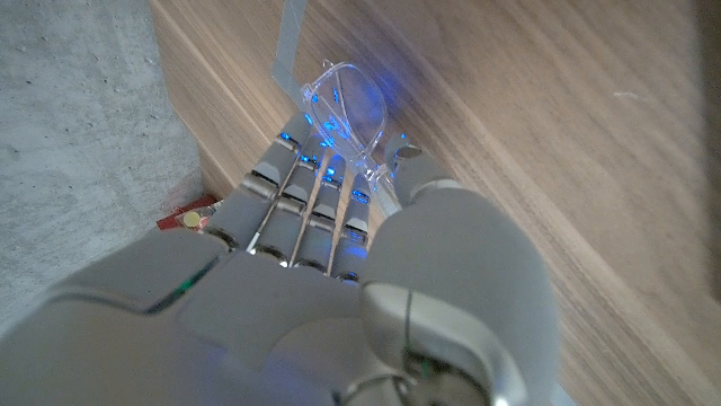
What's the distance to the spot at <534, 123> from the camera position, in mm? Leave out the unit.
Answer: 120
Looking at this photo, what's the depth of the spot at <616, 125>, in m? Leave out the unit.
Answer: 0.103
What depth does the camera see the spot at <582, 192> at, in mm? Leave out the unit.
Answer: 121
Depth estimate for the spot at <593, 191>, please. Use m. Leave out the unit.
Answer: 0.119
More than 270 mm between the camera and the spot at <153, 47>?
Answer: yep
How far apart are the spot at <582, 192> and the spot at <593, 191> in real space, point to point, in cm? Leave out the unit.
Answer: 0.4
